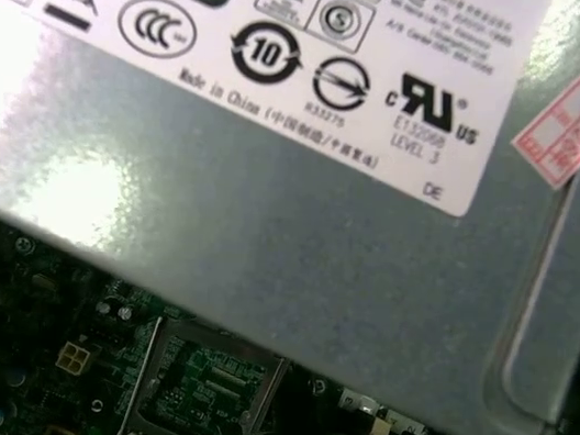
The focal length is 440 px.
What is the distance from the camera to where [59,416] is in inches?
6.29

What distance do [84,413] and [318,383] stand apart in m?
0.09

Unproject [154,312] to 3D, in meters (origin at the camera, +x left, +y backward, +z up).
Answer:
(0.055, -0.173, -0.039)

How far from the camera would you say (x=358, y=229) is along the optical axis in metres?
0.04

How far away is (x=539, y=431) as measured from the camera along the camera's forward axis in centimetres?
4.1

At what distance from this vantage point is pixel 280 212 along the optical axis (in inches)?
1.64

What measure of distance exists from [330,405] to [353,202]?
15.4cm

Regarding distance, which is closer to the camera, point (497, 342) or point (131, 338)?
point (497, 342)

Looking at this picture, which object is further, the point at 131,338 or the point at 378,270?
the point at 131,338

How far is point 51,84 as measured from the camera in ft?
0.14

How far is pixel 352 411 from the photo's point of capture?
17.6 cm

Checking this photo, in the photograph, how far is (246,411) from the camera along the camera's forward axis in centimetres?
17.0

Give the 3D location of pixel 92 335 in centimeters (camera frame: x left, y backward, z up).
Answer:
(7.9, -16.8, -4.7)

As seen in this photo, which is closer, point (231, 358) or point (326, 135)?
point (326, 135)

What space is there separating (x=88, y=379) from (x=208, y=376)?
0.155 feet

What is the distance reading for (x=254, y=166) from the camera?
4.2cm

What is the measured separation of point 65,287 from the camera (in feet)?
0.56

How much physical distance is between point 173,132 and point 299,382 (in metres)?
0.15

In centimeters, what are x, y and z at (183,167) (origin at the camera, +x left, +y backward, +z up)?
(1.0, -4.1, 0.5)

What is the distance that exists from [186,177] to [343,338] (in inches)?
0.84
